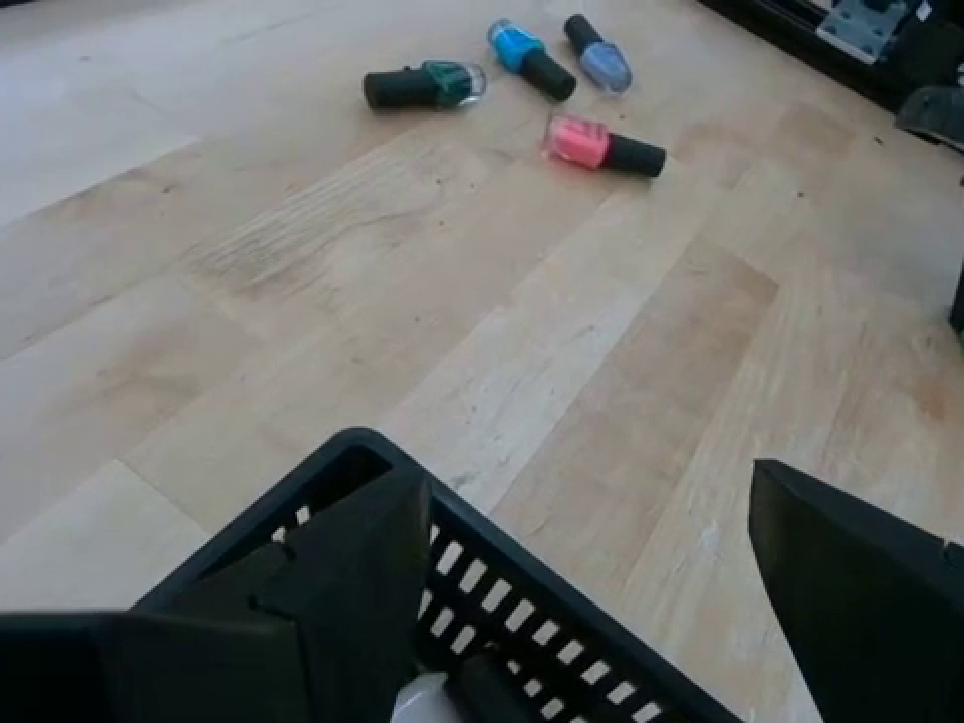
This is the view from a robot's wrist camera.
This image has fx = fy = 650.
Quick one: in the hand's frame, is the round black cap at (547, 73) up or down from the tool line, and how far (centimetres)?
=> up 8.6
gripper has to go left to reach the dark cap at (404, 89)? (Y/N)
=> Y
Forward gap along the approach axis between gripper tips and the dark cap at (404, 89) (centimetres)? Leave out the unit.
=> 23.8
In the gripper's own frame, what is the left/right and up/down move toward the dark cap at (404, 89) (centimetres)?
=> left 6.9, up 7.5
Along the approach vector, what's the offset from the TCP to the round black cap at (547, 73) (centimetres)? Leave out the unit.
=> 29.1
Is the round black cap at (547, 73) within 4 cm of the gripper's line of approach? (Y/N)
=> N
